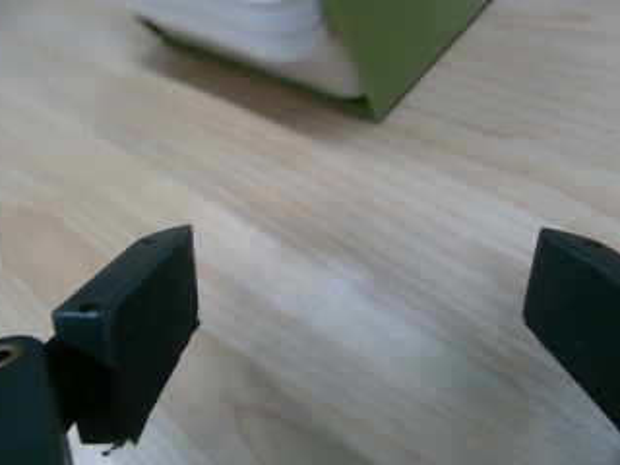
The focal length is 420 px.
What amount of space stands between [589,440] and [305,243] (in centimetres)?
8.9

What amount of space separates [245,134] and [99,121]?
0.07 metres

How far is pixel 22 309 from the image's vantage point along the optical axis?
0.13 meters

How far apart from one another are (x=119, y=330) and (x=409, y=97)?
5.79 inches

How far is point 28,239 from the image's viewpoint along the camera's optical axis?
152mm

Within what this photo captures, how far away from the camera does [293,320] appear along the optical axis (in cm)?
12.1

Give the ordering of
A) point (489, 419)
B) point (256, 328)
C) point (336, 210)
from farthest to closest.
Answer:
point (336, 210)
point (256, 328)
point (489, 419)

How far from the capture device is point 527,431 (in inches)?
3.82

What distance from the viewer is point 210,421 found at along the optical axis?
10.7 centimetres

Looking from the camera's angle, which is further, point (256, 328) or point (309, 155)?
point (309, 155)

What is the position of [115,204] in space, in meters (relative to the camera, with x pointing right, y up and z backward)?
(-0.072, 0.010, -0.156)

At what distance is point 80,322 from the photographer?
0.06 m

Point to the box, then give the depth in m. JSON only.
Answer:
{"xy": [384, 39], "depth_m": 0.137}

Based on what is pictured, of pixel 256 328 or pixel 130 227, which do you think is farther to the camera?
pixel 130 227

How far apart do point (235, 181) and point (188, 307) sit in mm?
77

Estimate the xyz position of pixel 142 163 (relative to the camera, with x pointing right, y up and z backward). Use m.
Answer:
(-0.066, 0.027, -0.168)

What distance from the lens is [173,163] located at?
0.17 metres

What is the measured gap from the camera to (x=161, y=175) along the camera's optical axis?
162 mm
